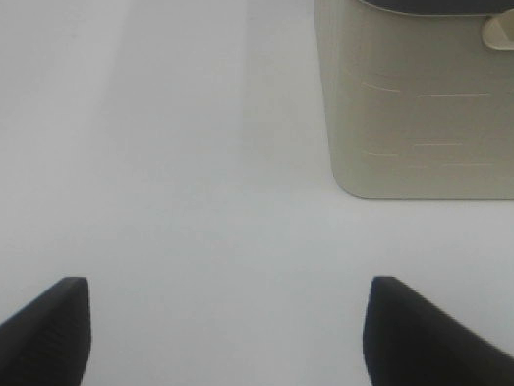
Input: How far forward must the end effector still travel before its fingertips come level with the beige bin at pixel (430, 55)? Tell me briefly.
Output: Approximately 8.5 in.
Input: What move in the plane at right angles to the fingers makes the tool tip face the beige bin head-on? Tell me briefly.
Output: That's 5.2 in to the right and 1.4 in up.
